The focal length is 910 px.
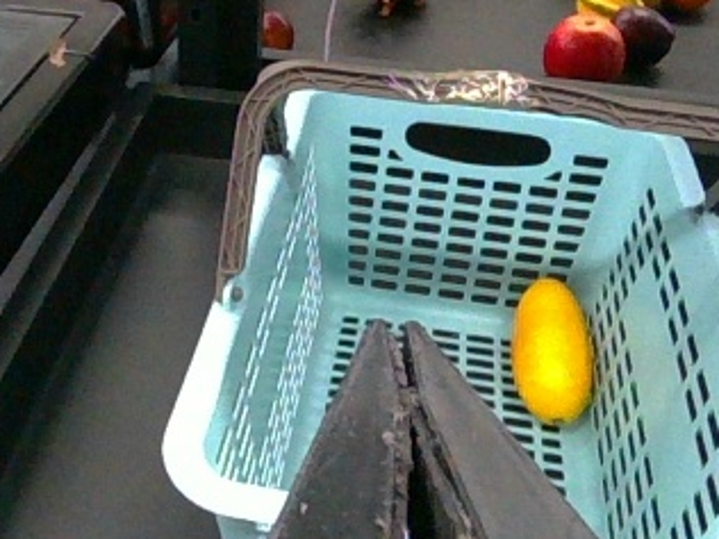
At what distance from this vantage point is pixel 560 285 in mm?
745

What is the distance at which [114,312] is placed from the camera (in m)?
0.746

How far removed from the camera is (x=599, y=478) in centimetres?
65.1

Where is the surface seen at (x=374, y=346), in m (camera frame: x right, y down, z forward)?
(0.001, 0.008, 0.096)

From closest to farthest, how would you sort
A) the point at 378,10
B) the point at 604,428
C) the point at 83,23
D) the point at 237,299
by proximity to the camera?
1. the point at 237,299
2. the point at 604,428
3. the point at 83,23
4. the point at 378,10

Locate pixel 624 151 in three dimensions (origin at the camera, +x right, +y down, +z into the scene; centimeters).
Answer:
(19.8, -9.0, 69.1)

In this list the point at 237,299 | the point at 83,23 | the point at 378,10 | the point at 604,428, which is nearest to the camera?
the point at 237,299

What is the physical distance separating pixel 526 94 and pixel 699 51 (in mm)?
911

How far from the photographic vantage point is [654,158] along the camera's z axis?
2.219 feet

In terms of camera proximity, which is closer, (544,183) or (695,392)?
(695,392)

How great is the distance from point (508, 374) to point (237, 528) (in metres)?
0.359

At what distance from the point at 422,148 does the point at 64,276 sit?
0.975 ft

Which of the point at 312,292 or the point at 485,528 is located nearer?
the point at 485,528

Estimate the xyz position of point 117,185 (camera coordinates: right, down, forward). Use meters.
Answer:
(-0.223, -0.077, 0.820)

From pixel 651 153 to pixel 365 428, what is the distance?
2.108 ft

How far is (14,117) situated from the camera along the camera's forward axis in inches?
27.28

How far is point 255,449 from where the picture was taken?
534mm

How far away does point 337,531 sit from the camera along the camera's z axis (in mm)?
71

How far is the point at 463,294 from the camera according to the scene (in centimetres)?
78.1

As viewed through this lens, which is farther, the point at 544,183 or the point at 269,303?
the point at 544,183

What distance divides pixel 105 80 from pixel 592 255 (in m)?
0.467

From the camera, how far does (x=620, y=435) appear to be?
0.628 meters
